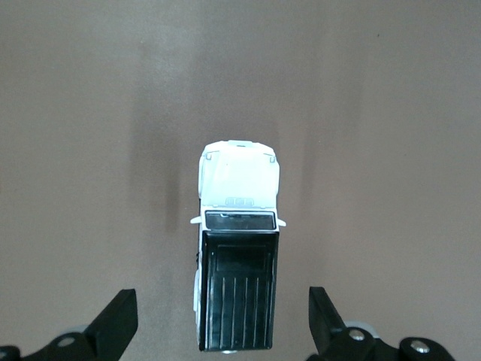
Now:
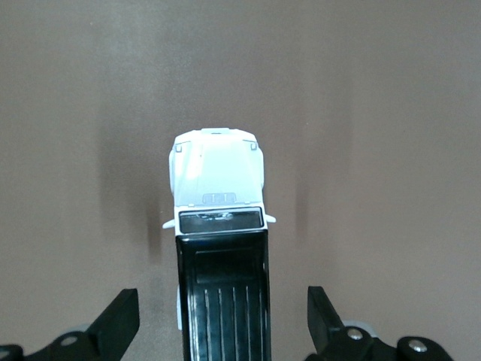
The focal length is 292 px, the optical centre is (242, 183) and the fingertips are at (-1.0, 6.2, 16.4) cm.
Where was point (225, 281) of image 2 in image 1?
[240, 272]
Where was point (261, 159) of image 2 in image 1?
[277, 170]
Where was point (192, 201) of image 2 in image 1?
[217, 203]
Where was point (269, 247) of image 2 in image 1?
[279, 246]
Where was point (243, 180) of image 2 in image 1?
[260, 188]
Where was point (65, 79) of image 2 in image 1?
[114, 87]
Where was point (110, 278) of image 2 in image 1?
[137, 262]
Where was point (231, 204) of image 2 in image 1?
[249, 208]
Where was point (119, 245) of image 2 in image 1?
[146, 233]
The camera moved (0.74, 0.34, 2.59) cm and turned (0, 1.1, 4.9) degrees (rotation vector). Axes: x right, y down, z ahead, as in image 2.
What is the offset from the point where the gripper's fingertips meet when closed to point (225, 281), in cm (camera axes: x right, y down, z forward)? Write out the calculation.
Same point in image 1: (240, 272)
Lens distortion: small
Without the rotation = (240, 272) rotated by (0, -1.1, -4.9) degrees = (242, 272)
Parallax in x = 242 - 225 = 17 px
Pixels from centre = 242 - 242 = 0 px
Depth = (focal length * move right - pixels from centre * move ahead) / parallax = (292 * 0.74 - 0 * 2.59) / 17 = (216.08 - 0) / 17 = 216.08 / 17 = 12.7 cm
Right of the camera = (x - centre x) * depth / focal length = (225 - 242) * 12.7 / 292 = -0.7 cm
Down from the camera = (y - centre y) * depth / focal length = (281 - 183) * 12.7 / 292 = 4.3 cm
Offset = (right, down, depth) - fingertips = (-0.7, 4.3, 12.7) - (-1.0, 6.2, 16.4) = (0.3, -1.9, -3.7) cm
Between the fingers? no
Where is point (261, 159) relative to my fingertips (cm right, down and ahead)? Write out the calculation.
Same point in image 1: (277, 170)
Lens distortion: small
Without the rotation = (277, 170) rotated by (0, -1.1, -4.9) degrees = (270, 167)
Parallax in x = 270 - 261 = 9 px, too small to triangulate
Depth by eye ~ 16.1 cm
Right of the camera = (x - centre x) * depth / focal length = (261 - 242) * 16.1 / 292 = 1.0 cm
Down from the camera = (y - centre y) * depth / focal length = (159 - 183) * 16.1 / 292 = -1.3 cm
Offset = (right, down, depth) - fingertips = (1.0, -1.3, 16.1) - (-1.0, 6.2, 16.4) = (2.0, -7.5, -0.3) cm
Between the fingers? no
